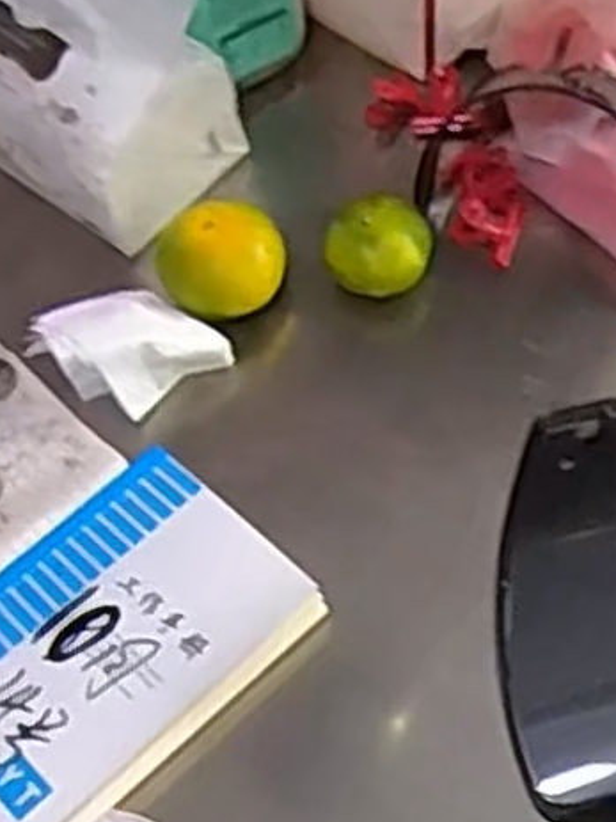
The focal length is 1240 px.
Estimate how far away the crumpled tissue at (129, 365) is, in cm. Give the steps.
Endpoints: (28, 332), (234, 362)
Actual size ≈ 10.4 cm
Apparent size = sqrt((234 - 28)^2 + (362 - 332)^2) = 208 px
Distance from the camera = focal length * actual size / apparent size = 1240 * 10.4 / 208 = 62.0 cm
